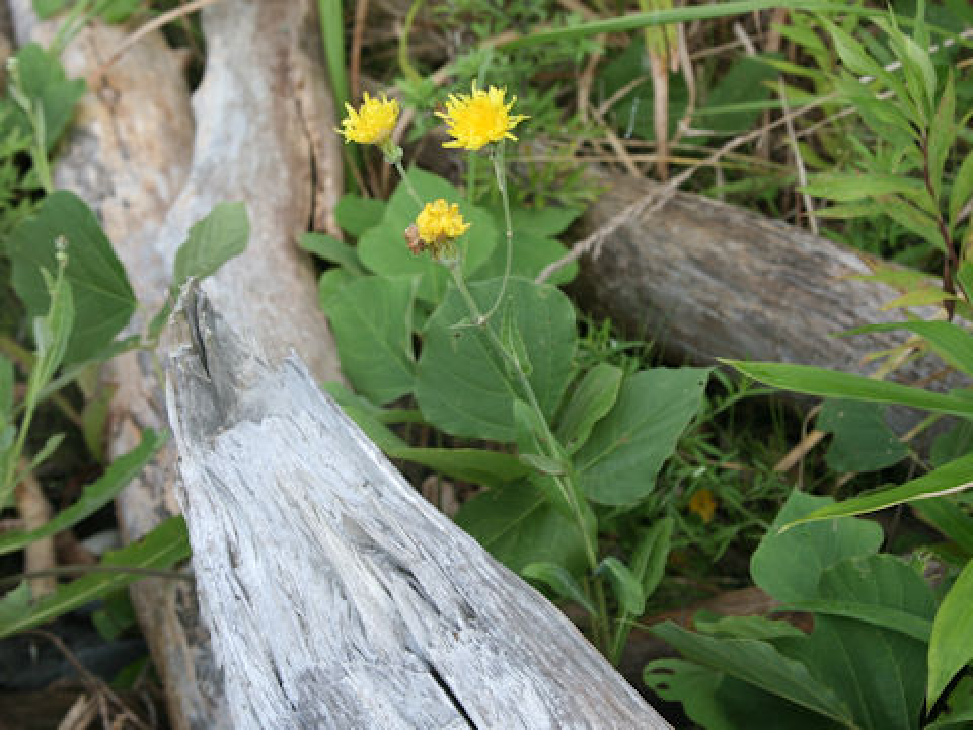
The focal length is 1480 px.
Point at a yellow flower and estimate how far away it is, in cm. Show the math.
Location: (479, 118)
Endpoints: (446, 122), (526, 116)
Span in pixels = √((526 - 446)² + (122 - 116)²) = 80 px
Real span ≈ 2.8 cm
Depth = focal length · real span / span in pixels = 1480 · 2.8 / 80 = 51.8 cm
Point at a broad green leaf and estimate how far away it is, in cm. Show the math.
Location: (80, 272)
Endpoints: (41, 203), (108, 345)
Span in pixels = √((108 - 41)² + (345 - 203)²) = 157 px
Real span ≈ 7.4 cm
Depth = focal length · real span / span in pixels = 1480 · 7.4 / 157 = 69.8 cm
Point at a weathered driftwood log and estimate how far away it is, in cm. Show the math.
Location: (732, 286)
Endpoints: (586, 226), (939, 363)
Span in pixels = √((939 - 586)² + (363 - 226)²) = 379 px
Real span ≈ 19.1 cm
Depth = focal length · real span / span in pixels = 1480 · 19.1 / 379 = 74.6 cm
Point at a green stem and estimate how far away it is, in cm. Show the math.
Location: (550, 453)
Endpoints: (457, 258), (607, 647)
Span in pixels = √((607 - 457)² + (647 - 258)²) = 417 px
Real span ≈ 16.3 cm
Depth = focal length · real span / span in pixels = 1480 · 16.3 / 417 = 57.9 cm
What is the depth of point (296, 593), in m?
0.51
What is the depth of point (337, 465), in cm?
54.7
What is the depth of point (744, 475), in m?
0.72
